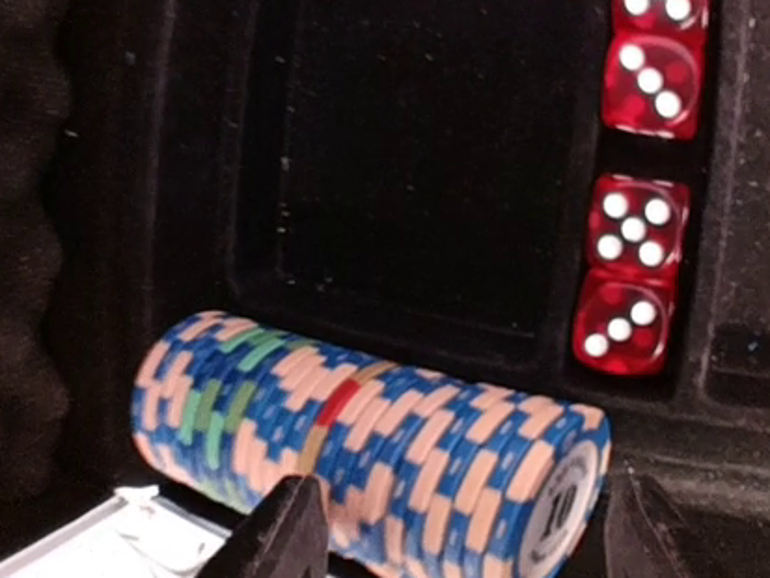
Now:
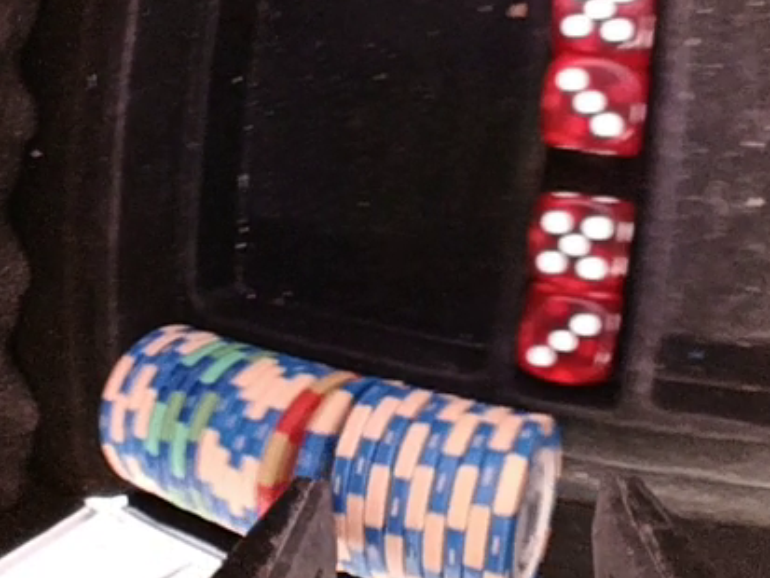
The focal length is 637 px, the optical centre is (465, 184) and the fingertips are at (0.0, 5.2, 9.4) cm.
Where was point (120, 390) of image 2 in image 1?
[153, 377]
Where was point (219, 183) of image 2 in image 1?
[259, 166]
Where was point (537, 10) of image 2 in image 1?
out of view
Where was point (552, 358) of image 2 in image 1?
[605, 348]
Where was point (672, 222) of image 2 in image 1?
[729, 208]
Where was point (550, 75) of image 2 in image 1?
[609, 53]
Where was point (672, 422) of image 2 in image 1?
[727, 416]
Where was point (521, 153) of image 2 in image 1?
[574, 135]
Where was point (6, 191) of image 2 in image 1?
[40, 171]
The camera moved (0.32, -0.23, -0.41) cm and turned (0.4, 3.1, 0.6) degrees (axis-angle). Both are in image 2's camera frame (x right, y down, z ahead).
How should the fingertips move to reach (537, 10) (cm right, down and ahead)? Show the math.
Match in image 1: out of view, so can't triangulate
Depth ≈ 11.0 cm
Right of the camera = (x - centre x) * depth / focal length = (537 - 465) * 11.0 / 637 = 1.2 cm
Down from the camera = (y - centre y) * depth / focal length = (10 - 184) * 11.0 / 637 = -3.0 cm
From the fingertips = (right, down, depth) - fingertips = (1.2, -3.0, 11.0) - (0.0, 5.2, 9.4) = (1.2, -8.2, 1.6) cm
If I closed now, would that point be between the fingertips? no
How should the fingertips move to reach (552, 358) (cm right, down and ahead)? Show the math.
Match in image 1: (605, 348)
Lens distortion: too large to triangulate
Depth ≈ 10.7 cm
Right of the camera = (x - centre x) * depth / focal length = (552 - 465) * 10.7 / 637 = 1.5 cm
Down from the camera = (y - centre y) * depth / focal length = (358 - 184) * 10.7 / 637 = 2.9 cm
From the fingertips = (right, down, depth) - fingertips = (1.5, 2.9, 10.7) - (0.0, 5.2, 9.4) = (1.5, -2.3, 1.3) cm
If I closed now, would that point be between the fingertips? no
